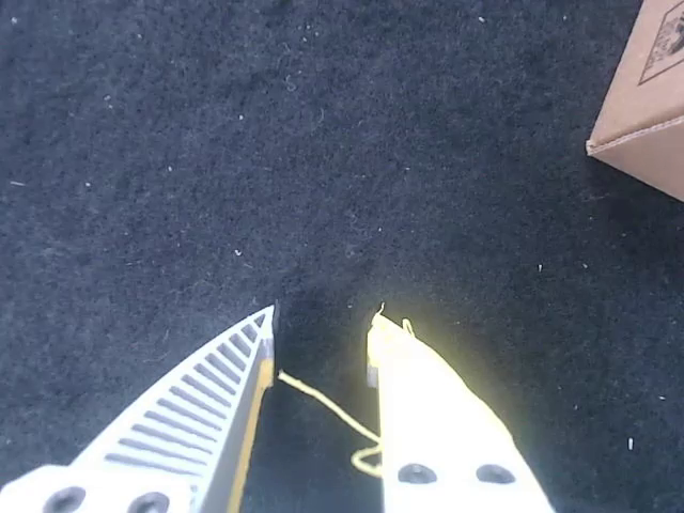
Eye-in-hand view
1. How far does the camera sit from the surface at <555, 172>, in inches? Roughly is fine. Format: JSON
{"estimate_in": 6}
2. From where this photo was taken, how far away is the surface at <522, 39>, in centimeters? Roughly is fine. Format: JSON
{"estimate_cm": 15}
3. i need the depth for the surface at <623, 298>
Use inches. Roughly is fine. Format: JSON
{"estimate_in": 6}
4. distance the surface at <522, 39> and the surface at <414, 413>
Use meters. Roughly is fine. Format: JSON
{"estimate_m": 0.12}
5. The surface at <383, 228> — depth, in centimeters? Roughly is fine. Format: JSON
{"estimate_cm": 14}
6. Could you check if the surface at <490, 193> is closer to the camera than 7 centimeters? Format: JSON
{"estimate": false}
